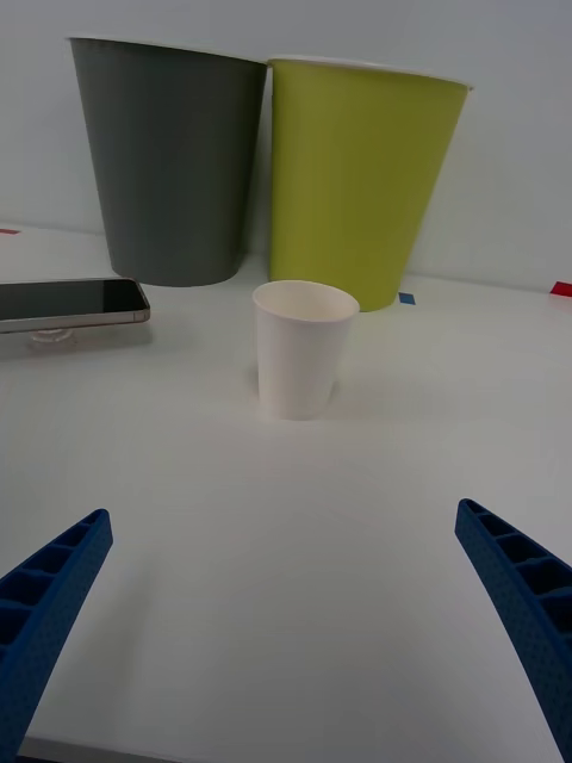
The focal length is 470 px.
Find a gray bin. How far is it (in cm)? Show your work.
Location: (173, 155)
Edge pixels: (91, 155), (250, 178)
Size in pixels = √((250 - 91)² + (178 - 155)²) = 161 px
Real size ≈ 16.8 cm
Depth = focal length · real size / size in pixels = 470 · 16.8 / 161 = 49.0 cm
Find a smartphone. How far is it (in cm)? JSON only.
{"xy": [35, 305], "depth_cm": 36.5}
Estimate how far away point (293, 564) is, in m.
0.233
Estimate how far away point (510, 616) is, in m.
0.112
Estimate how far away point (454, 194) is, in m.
0.605
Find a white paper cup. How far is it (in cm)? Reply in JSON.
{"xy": [300, 337], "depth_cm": 29.0}
